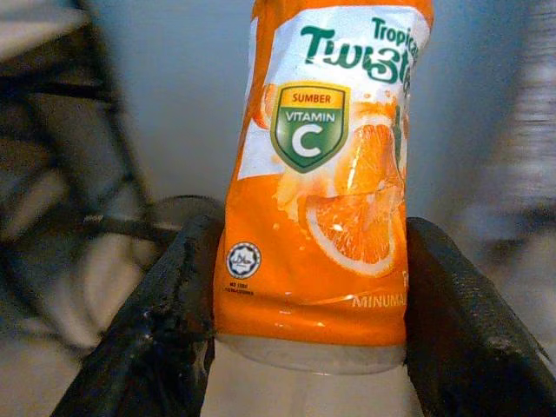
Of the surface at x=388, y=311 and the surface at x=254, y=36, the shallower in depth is the surface at x=388, y=311.
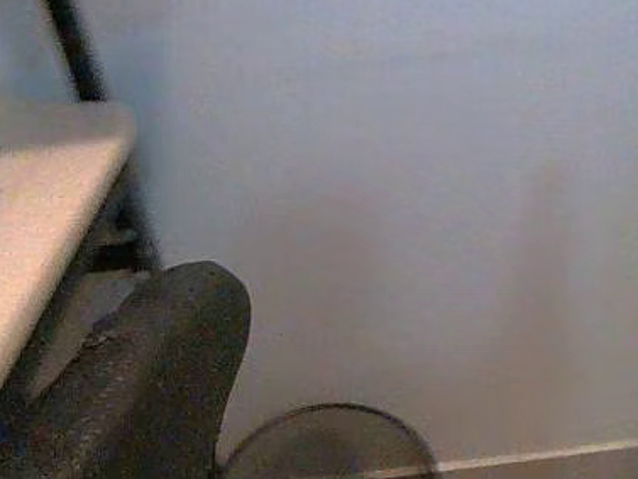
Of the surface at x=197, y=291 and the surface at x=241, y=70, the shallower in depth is the surface at x=197, y=291.
